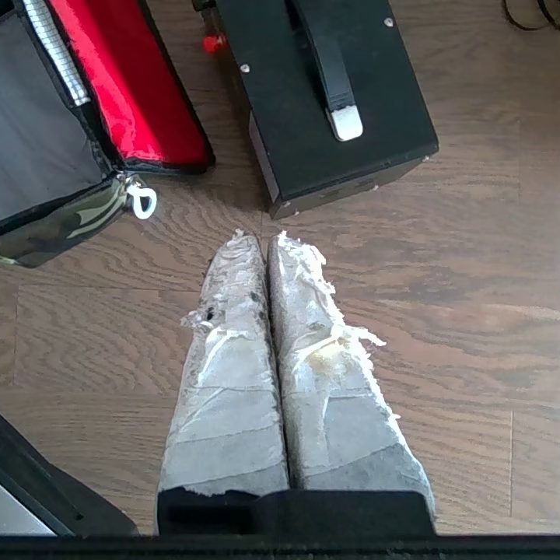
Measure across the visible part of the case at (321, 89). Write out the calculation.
Actual size ≈ 16.1 cm
Edges: (249, 109), (412, 66)
Size in pixels = √((412 − 249)² + (109 − 66)²) = 169 px
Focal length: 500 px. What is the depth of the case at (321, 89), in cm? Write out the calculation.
Distance from the camera = focal length × actual size / size in pixels = 500 × 16.1 / 169 = 47.6 cm
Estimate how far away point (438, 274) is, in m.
0.612
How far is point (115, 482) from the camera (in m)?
0.608
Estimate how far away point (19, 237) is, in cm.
49.0
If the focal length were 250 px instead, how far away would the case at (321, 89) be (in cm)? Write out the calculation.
Distance from the camera = focal length × actual size / size in pixels = 250 × 16.1 / 169 = 23.8 cm
